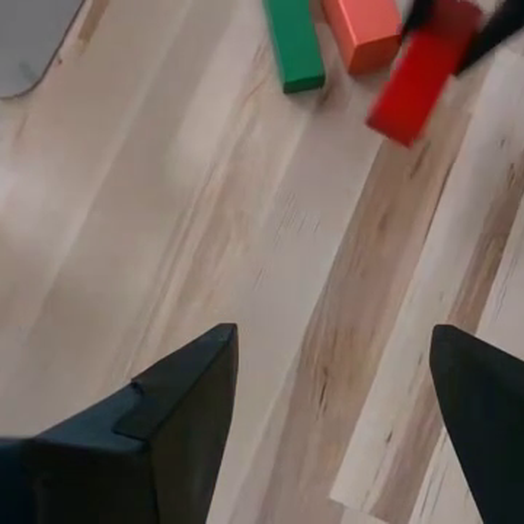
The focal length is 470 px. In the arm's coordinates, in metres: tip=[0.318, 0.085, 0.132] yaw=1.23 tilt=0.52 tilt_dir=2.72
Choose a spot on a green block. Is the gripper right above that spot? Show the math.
Green block: pixel (291, 29)
Spot straight below the gripper: (309, 346)
Gap right in the picture ≈ -0.008 m
Gap up in the picture ≈ 0.173 m
Picture right, in the arm's axes = (cos(yaw), sin(yaw)) = (cos(1.23), sin(1.23)) = (0.334, 0.942)
Picture up, in the arm's axes = (-sin(yaw), cos(yaw)) = (-0.942, 0.334)
Move = gap right × picture right + gap up × picture up = -0.008 × (0.334, 0.942) + 0.173 × (-0.942, 0.334) = (-0.166, 0.050) m
New position = tip + move = (0.318, 0.085) + (-0.166, 0.050) = (0.152, 0.135) m
Distance to move = √((-0.166)² + 0.050²) = 0.173 m
Lined up (within 0.02 m)? 0.173 ≥ 0.02, so no
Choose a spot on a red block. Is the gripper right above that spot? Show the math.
Red block: pixel (431, 60)
Spot straight below the gripper: (309, 346)
Gap right in the picture ≈ 0.048 m
Gap up in the picture ≈ 0.116 m
Picture right, in the arm's axes = (cos(yaw), sin(yaw)) = (cos(1.23), sin(1.23)) = (0.334, 0.942)
Picture up, in the arm's axes = (-sin(yaw), cos(yaw)) = (-0.942, 0.334)
Move = gap right × picture right + gap up × picture up = 0.048 × (0.334, 0.942) + 0.116 × (-0.942, 0.334) = (-0.093, 0.084) m
New position = tip + move = (0.318, 0.085) + (-0.093, 0.084) = (0.225, 0.169) m
Distance to move = √((-0.093)² + 0.084²) = 0.125 m
Lined up (within 0.02 m)? 0.125 ≥ 0.02, so no
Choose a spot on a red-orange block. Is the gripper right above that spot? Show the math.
Red-orange block: pixel (376, 42)
Spot straight below the gripper: (309, 346)
Gap right in the picture ≈ 0.036 m
Gap up in the picture ≈ 0.158 m
Picture right, in the arm's axes = (cos(yaw), sin(yaw)) = (cos(1.23), sin(1.23)) = (0.334, 0.942)
Picture up, in the arm's axes = (-sin(yaw), cos(yaw)) = (-0.942, 0.334)
Move = gap right × picture right + gap up × picture up = 0.036 × (0.334, 0.942) + 0.158 × (-0.942, 0.334) = (-0.137, 0.087) m
New position = tip + move = (0.318, 0.085) + (-0.137, 0.087) = (0.181, 0.172) m
Distance to move = √((-0.137)² + 0.087²) = 0.162 m
Lined up (within 0.02 m)? 0.162 ≥ 0.02, so no
